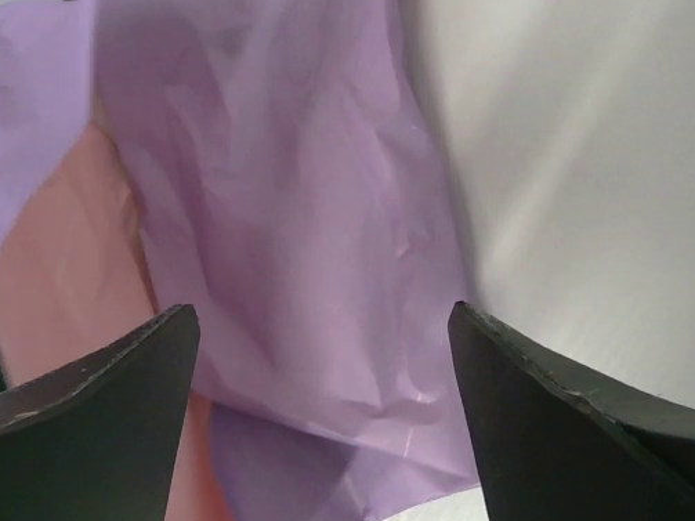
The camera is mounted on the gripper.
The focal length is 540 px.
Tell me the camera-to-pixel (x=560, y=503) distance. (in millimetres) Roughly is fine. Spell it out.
eighty-two millimetres
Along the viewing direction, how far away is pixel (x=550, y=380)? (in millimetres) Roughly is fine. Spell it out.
ninety millimetres
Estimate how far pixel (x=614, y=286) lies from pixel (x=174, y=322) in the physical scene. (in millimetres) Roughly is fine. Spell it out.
one hundred seventy millimetres
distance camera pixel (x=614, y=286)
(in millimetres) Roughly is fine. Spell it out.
two hundred fifteen millimetres
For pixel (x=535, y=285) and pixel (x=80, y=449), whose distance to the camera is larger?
pixel (x=535, y=285)
